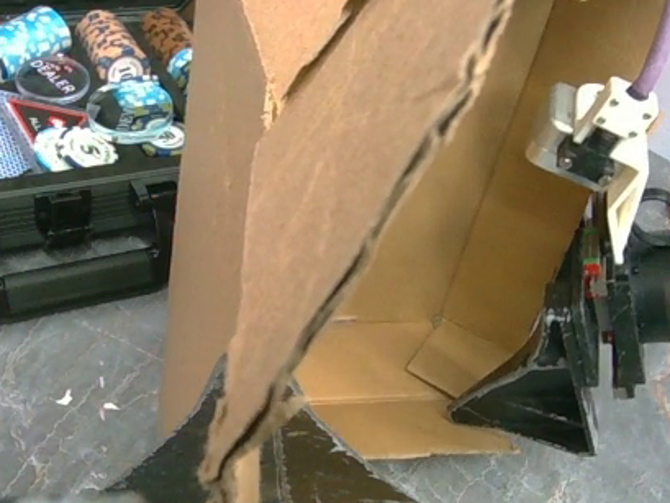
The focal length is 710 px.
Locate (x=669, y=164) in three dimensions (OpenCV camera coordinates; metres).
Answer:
(0.321, -0.083, 0.726)

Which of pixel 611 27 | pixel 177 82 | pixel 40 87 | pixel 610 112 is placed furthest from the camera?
pixel 177 82

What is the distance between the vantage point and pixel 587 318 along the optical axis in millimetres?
321

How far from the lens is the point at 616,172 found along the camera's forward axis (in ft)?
1.059

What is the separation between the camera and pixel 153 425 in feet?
1.244

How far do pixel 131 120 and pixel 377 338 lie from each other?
0.716 ft

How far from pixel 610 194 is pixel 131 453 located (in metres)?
0.267

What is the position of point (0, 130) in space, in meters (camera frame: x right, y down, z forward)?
(-0.213, -0.077, 0.434)

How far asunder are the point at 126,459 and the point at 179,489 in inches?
12.16

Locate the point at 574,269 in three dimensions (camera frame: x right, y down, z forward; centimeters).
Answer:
(10.7, 0.9, 33.3)

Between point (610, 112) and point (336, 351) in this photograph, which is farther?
point (336, 351)

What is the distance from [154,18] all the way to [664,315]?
0.433 metres

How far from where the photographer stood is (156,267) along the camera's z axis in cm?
43.6

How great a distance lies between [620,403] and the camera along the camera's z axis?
47.8 centimetres

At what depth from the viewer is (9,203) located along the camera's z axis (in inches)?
15.61

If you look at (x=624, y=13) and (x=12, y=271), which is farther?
(x=12, y=271)

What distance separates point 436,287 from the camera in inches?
17.92

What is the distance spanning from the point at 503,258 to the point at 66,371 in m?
0.262

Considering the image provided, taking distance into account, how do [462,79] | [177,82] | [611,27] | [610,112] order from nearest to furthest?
[462,79], [610,112], [611,27], [177,82]

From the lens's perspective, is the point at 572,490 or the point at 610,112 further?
the point at 572,490

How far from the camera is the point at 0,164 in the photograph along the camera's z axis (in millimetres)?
419

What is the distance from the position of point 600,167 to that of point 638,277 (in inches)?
2.58

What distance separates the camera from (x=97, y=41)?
52.3 cm
